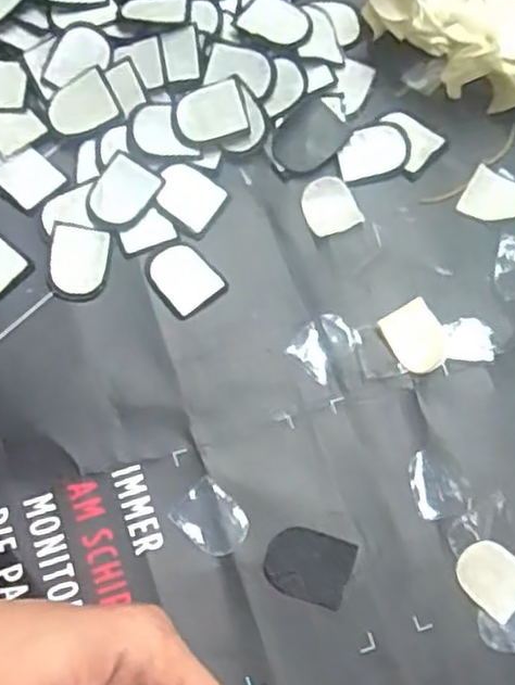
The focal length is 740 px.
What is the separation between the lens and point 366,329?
329mm

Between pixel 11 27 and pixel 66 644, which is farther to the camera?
pixel 11 27

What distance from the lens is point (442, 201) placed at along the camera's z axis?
1.135ft

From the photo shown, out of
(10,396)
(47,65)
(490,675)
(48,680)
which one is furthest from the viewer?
(47,65)

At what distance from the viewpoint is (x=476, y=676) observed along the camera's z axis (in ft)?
0.942

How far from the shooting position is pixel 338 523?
30.3 centimetres

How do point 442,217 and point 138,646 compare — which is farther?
point 442,217

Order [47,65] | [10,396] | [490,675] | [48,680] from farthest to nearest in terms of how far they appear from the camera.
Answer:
[47,65]
[10,396]
[490,675]
[48,680]

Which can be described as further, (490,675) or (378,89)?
(378,89)

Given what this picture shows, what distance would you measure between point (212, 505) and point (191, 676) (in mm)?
93

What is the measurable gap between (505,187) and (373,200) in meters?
0.060

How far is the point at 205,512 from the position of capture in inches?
11.96

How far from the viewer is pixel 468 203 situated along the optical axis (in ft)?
1.126

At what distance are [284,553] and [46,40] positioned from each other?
0.859 ft

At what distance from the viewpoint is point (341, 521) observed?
0.996ft

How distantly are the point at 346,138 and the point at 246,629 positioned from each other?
0.224 m

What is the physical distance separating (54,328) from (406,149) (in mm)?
179

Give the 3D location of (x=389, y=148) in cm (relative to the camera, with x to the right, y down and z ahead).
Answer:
(6.1, -8.9, 35.2)

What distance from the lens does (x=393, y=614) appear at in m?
0.293

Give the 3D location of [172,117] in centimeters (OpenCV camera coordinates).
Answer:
(-4.0, -10.3, 35.2)

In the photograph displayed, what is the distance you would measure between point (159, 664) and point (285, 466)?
11.3 cm

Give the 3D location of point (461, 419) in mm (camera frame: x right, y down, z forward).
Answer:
(87, 33, 318)

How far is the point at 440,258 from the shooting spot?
1.108ft
